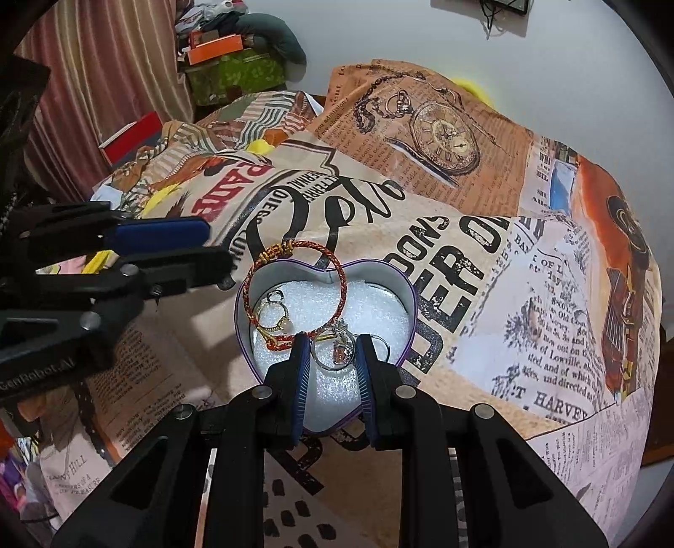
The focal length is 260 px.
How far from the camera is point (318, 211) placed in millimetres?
209

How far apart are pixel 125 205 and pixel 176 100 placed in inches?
45.58

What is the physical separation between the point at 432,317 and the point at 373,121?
317 mm

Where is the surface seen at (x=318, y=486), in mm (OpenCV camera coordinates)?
(-5, 108, 103)

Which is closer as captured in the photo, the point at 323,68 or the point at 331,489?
the point at 331,489

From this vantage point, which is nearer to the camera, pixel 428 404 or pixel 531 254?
pixel 428 404

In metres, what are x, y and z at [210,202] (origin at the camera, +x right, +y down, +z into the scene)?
(-0.101, -0.065, 0.201)

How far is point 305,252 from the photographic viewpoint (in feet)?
0.50

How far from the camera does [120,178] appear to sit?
54.5 cm

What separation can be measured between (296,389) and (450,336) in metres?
0.11

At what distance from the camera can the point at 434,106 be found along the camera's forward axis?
0.33 meters

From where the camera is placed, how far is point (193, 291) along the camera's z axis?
0.569 feet

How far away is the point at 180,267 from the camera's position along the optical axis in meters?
0.09

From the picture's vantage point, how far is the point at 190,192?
0.730 feet

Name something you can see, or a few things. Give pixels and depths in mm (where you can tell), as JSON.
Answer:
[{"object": "newspaper-print bedspread", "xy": [464, 236], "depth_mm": 186}, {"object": "gold ring", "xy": [274, 314]}, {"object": "red stone", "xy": [337, 354], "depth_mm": 130}, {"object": "red-and-gold bangle", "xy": [339, 274]}, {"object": "heart-shaped box", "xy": [411, 295], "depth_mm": 137}]

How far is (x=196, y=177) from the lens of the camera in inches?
9.58

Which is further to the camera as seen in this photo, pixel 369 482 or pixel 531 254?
pixel 531 254
